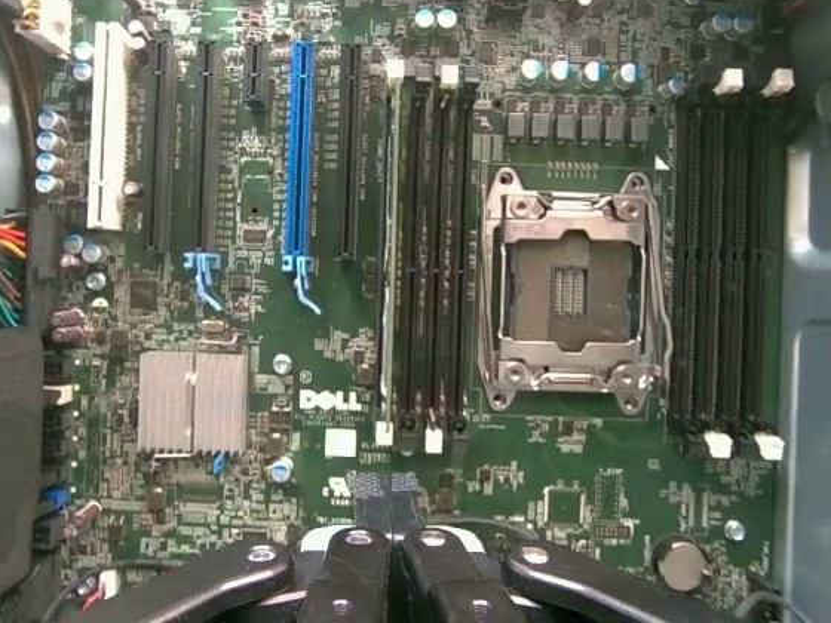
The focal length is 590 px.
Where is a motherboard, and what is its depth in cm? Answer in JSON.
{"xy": [417, 215], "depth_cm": 24.7}
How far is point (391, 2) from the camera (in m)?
0.252
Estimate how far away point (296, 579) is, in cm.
8.6
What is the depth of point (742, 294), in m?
0.246
